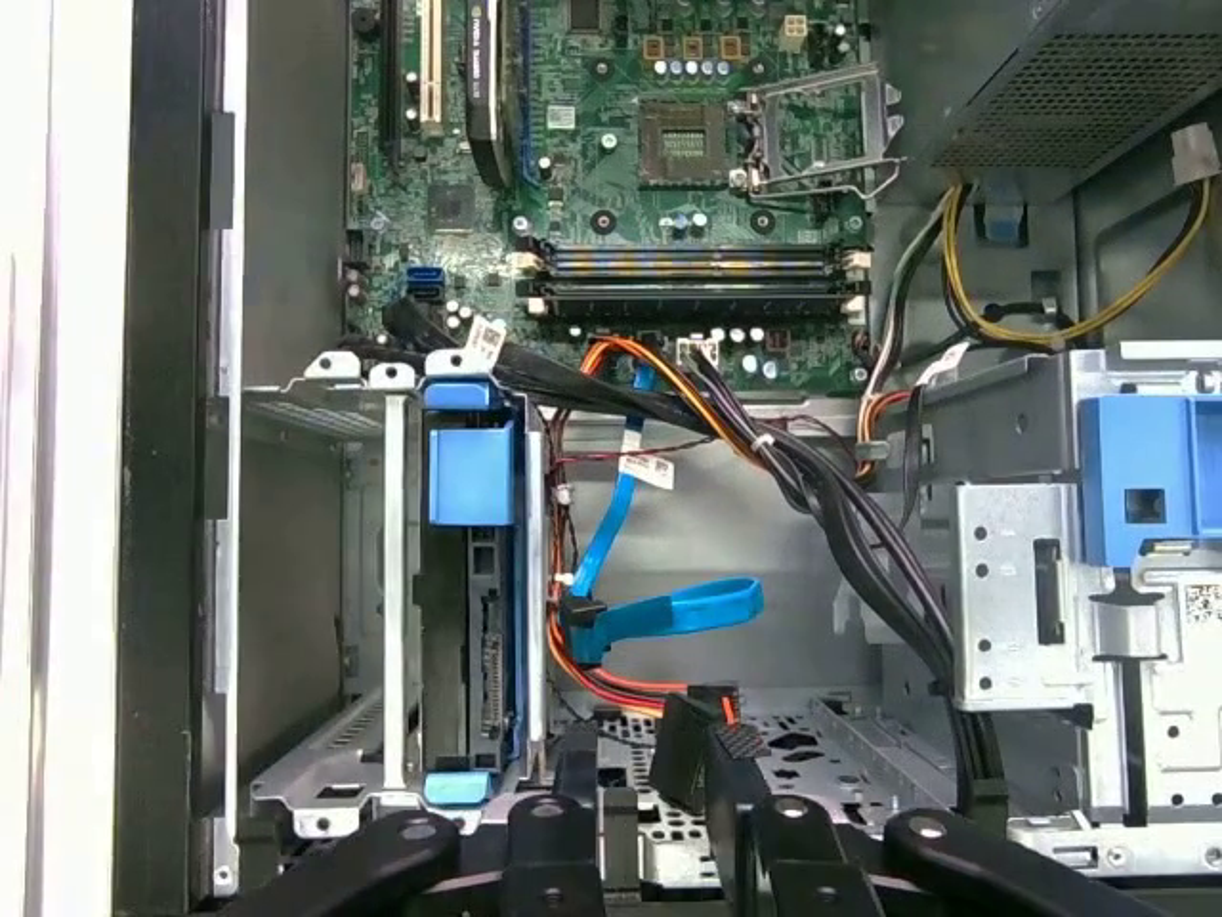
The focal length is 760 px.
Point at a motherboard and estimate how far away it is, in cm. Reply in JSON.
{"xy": [652, 170], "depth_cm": 35.4}
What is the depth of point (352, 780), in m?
0.22
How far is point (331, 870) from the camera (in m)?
0.10
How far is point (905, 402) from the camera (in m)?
0.31
